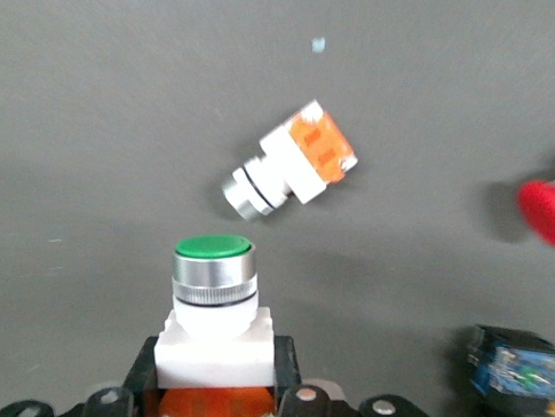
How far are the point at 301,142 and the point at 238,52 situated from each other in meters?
0.062

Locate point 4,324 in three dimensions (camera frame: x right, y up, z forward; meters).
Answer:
(-0.169, -0.072, 0.262)

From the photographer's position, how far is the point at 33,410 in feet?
0.348

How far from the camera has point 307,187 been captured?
217 millimetres

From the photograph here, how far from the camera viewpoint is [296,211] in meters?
0.249

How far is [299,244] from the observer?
0.828 ft

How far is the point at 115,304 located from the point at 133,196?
0.067 m

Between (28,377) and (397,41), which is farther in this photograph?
(28,377)

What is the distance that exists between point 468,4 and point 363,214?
0.387 feet

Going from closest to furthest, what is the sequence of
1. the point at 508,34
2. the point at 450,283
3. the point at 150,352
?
the point at 150,352
the point at 508,34
the point at 450,283

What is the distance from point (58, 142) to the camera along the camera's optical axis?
239mm

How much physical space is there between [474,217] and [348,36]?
0.119 m

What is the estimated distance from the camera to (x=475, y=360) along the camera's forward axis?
259 mm

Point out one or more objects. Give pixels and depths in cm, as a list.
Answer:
- green-capped button (215, 312): 13.7 cm

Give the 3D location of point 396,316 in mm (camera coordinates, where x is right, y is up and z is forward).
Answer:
(69, -63, 261)

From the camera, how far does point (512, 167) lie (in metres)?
0.244

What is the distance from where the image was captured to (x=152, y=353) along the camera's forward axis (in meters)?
0.144

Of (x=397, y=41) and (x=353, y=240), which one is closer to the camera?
(x=397, y=41)
